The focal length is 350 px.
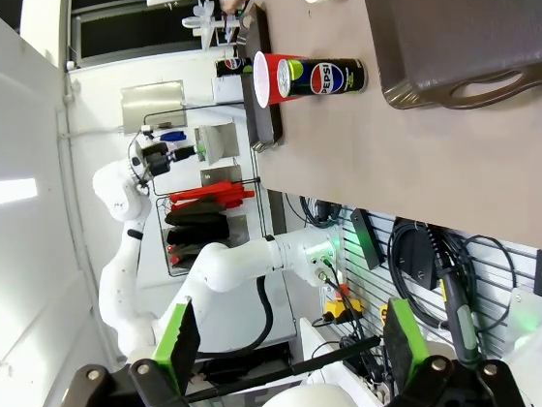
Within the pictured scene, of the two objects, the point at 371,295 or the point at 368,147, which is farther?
the point at 371,295

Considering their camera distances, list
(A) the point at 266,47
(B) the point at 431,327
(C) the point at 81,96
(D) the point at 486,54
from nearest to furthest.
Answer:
1. (D) the point at 486,54
2. (B) the point at 431,327
3. (A) the point at 266,47
4. (C) the point at 81,96

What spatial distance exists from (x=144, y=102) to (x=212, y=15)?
5.557 ft

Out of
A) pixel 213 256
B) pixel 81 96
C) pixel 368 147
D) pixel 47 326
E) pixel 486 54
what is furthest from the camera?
pixel 81 96

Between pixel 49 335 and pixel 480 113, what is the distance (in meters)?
3.365

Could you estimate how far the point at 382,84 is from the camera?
1.226ft

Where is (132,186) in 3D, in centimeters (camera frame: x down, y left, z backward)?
(-4.8, 38.6, -92.5)

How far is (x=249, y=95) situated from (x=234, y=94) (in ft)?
11.285

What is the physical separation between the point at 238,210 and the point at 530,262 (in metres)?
4.284

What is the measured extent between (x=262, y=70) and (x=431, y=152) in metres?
0.339

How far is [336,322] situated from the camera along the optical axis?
2.941ft

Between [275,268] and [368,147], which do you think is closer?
[368,147]

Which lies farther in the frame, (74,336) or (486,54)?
(74,336)

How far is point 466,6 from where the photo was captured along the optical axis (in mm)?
249

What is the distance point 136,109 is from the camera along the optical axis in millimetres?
4095

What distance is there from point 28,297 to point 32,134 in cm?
155.9

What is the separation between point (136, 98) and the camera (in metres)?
4.082

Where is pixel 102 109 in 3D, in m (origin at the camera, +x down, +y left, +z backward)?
(-1.180, 2.132, -3.974)

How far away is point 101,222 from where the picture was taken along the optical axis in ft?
13.412

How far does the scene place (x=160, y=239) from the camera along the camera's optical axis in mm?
4341

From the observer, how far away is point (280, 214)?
170.85 inches

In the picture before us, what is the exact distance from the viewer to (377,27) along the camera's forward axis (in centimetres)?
36.2

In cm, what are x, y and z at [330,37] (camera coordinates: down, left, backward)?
(-27.5, -9.7, -53.0)
